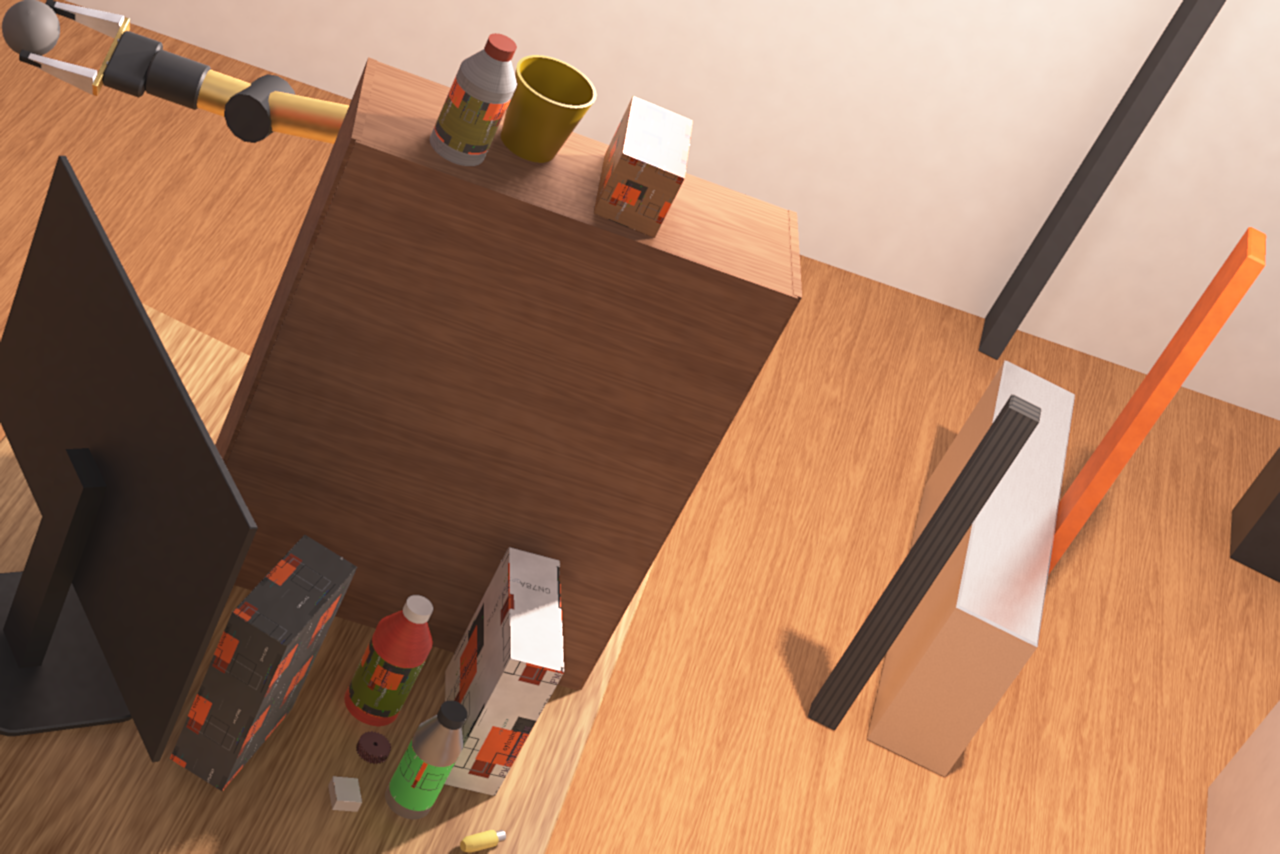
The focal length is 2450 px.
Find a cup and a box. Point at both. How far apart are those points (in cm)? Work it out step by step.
Cup: at (545, 107), depth ≈ 249.1 cm
Box: at (506, 668), depth ≈ 260.3 cm
Difference across the image ≈ 58.3 cm
Depth difference = 260.3 - 249.1 = 11.2 cm
Distance = √(difference across the image² + depth difference²) = √(58.3² + 11.2²) = 59.4 cm
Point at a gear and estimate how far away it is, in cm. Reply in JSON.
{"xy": [373, 747], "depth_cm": 269.7}
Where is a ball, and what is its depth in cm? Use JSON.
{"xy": [30, 27], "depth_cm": 284.2}
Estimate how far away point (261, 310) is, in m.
4.59
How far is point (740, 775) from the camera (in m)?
4.17
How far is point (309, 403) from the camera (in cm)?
265.0
